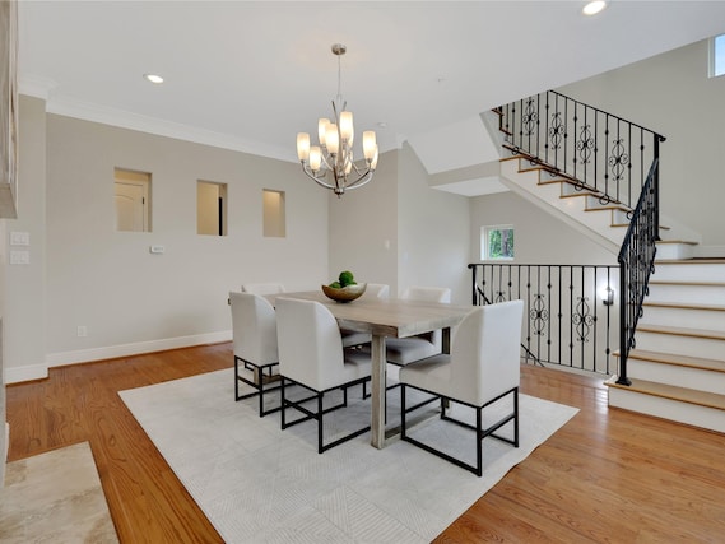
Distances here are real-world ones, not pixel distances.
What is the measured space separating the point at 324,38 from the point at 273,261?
3363mm

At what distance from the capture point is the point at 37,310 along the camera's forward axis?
3.60 m

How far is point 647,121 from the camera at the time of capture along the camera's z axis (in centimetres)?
482

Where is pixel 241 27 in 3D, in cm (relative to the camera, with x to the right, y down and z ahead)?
(-85, -173, 266)

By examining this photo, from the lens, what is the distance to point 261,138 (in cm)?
507

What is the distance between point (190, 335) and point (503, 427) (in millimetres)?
3922

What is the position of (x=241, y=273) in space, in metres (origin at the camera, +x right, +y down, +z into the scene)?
(-1.67, 0.02, 5.24)

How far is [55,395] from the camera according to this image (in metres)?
3.19

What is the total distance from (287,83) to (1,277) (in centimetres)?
287

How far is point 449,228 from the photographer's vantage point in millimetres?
6180

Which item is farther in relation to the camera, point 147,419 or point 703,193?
point 703,193

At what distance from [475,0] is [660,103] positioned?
3984 mm

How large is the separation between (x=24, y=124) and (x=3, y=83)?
3.74 meters

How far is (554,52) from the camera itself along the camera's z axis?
290cm

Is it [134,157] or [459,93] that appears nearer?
[459,93]

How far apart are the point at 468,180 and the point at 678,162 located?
8.55 ft

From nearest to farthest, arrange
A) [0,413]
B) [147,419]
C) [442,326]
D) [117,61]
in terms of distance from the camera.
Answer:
1. [0,413]
2. [442,326]
3. [147,419]
4. [117,61]

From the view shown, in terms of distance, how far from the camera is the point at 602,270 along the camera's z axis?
5.38 metres

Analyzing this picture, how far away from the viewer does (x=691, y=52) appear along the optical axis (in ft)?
14.6

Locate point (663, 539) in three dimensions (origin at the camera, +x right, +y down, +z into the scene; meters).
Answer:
(1.23, 1.09, 1.46)

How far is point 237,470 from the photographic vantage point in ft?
6.65

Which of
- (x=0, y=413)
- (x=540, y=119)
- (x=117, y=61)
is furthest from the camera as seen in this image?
(x=540, y=119)

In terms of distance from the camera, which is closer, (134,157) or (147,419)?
(147,419)
